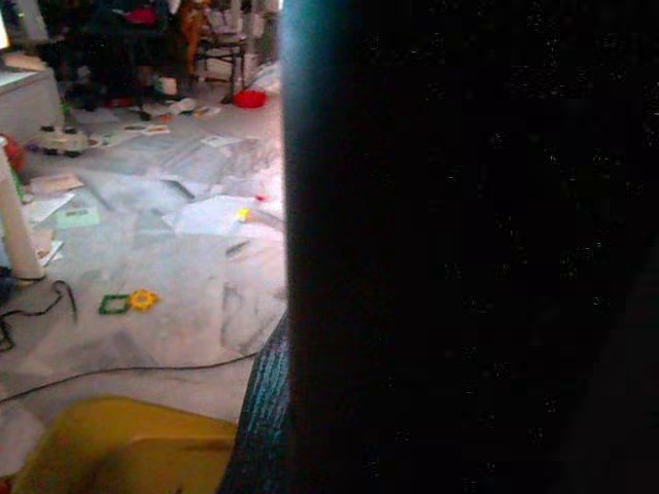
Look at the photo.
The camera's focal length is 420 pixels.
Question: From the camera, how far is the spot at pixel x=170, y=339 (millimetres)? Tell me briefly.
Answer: The distance from the camera to the spot at pixel x=170, y=339 is 1056 mm.

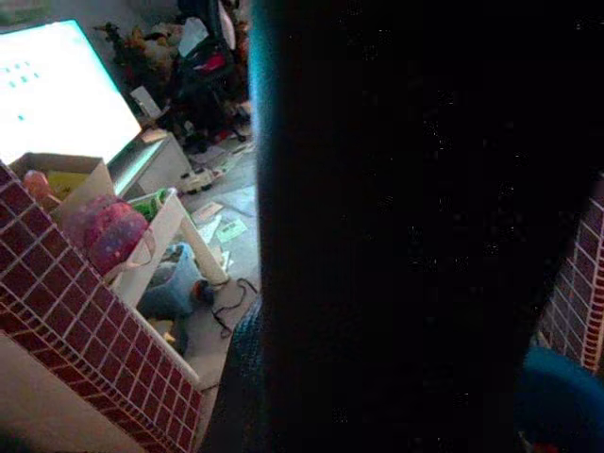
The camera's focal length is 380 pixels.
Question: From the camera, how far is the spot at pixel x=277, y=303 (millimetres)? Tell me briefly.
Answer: The distance from the camera to the spot at pixel x=277, y=303 is 65 mm.

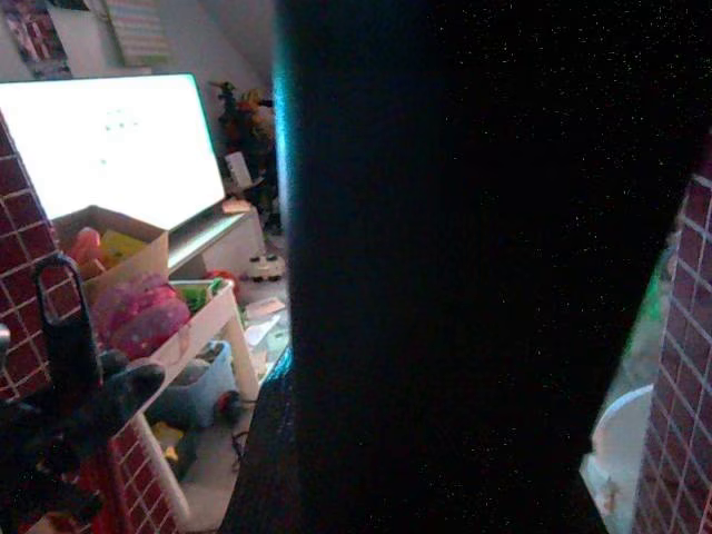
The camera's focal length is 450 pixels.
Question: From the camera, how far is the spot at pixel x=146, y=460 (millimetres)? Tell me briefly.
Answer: The distance from the camera to the spot at pixel x=146, y=460 is 895 mm.

